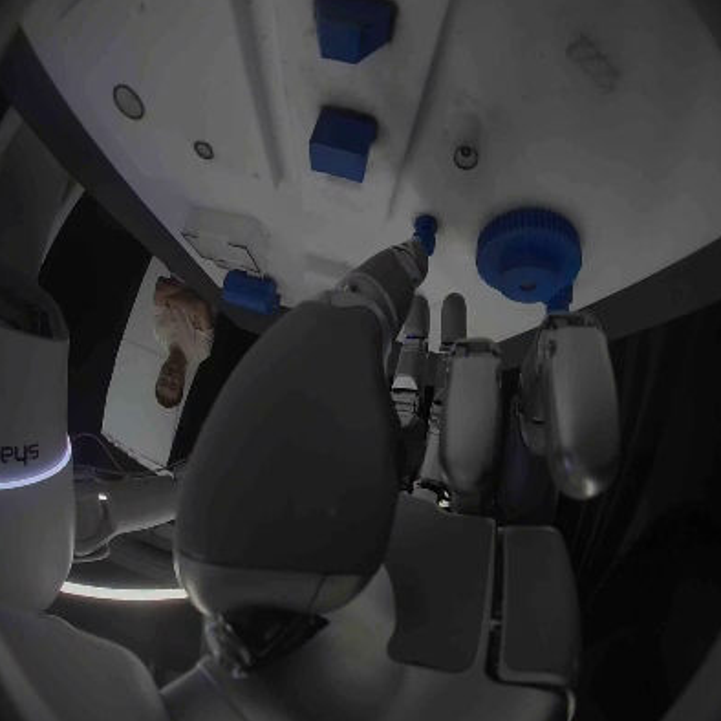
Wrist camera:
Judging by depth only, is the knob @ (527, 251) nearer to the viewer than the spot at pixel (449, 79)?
no

